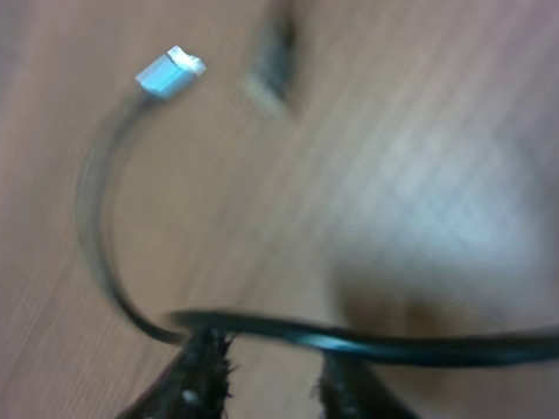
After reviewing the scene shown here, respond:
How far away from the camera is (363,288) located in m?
0.14

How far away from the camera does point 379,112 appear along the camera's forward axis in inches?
5.48

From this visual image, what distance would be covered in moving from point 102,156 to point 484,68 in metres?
0.20

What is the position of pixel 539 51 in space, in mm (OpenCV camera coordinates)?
(79, -48, 114)

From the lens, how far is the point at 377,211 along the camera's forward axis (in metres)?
0.14

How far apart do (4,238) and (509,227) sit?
0.34m

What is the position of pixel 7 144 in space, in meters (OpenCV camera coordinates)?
(-0.215, -0.052, 0.297)

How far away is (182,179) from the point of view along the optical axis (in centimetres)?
19.2

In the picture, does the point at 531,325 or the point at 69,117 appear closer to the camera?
the point at 531,325

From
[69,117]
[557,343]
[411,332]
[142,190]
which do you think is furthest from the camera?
[69,117]

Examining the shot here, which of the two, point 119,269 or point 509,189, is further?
point 119,269

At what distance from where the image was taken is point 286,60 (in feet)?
0.53

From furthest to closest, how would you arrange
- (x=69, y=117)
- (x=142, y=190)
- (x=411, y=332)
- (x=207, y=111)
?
(x=69, y=117)
(x=142, y=190)
(x=207, y=111)
(x=411, y=332)

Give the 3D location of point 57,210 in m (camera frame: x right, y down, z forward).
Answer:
(-0.149, 0.001, 0.254)

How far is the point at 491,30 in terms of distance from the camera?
4.75 inches

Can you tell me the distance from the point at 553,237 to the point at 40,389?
308mm

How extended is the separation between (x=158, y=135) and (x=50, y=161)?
0.361 ft

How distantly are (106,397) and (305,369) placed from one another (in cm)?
13.7

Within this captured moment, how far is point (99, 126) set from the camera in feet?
0.76

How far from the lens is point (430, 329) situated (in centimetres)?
12.7

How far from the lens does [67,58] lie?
25.4 cm

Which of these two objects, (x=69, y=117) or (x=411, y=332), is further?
(x=69, y=117)

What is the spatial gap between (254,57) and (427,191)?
0.10m
